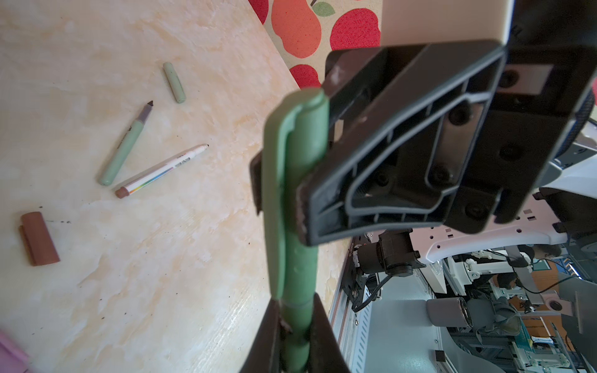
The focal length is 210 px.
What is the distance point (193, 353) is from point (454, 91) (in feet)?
0.960

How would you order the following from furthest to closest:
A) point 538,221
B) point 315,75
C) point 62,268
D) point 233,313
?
point 315,75 > point 538,221 > point 233,313 > point 62,268

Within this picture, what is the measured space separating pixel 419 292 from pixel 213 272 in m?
0.802

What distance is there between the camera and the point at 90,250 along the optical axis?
19.0cm

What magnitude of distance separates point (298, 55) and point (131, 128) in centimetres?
56.8

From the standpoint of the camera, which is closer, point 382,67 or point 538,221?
point 382,67

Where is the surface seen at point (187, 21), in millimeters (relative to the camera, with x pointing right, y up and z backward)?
(-196, 276, -384)

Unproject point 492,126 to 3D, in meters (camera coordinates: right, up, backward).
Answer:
(0.079, 0.020, -0.083)

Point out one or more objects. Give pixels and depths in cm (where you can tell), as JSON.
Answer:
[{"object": "dark green pen", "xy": [295, 336], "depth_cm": 6.9}, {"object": "dark green cap", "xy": [291, 168]}]

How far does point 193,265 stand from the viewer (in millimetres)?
248

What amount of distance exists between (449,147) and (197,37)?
18.06 inches

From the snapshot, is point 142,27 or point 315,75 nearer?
point 142,27

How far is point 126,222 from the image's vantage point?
0.710 feet

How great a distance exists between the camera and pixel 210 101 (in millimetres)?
358

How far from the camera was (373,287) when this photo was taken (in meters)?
0.521

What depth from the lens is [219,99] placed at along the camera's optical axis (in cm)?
37.6

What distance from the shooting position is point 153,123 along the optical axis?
27.4 cm

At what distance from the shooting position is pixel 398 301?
2.010ft
